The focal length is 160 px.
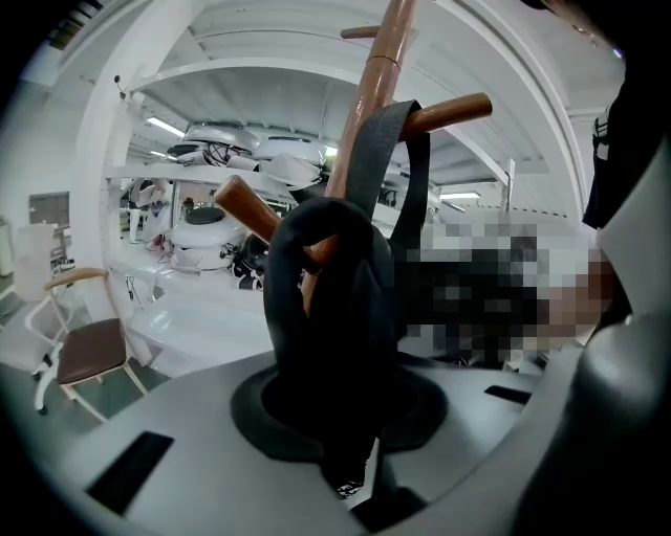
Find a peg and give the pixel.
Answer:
[451, 112]

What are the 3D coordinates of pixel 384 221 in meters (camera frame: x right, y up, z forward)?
(0.161, 0.165, 0.531)

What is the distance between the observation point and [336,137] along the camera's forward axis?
893mm

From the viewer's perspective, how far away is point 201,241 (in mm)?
547

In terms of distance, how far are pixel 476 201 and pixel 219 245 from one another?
4335mm

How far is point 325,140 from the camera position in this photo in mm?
928

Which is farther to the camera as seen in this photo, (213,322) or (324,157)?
(324,157)

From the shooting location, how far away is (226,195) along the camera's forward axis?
64 millimetres

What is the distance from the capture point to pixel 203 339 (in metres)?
0.431

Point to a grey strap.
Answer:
(372,146)

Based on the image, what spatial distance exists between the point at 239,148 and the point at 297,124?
19.50 inches

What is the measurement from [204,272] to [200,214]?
288 millimetres

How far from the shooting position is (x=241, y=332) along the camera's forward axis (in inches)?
18.88

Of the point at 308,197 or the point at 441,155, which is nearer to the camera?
the point at 308,197

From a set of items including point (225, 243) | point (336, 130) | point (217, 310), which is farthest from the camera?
point (336, 130)

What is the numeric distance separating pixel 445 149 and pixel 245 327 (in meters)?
1.196

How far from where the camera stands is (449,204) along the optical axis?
2.572 ft

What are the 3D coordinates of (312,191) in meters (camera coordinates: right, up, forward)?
(-0.073, 0.222, 0.423)

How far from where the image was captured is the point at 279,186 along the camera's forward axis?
40.4cm
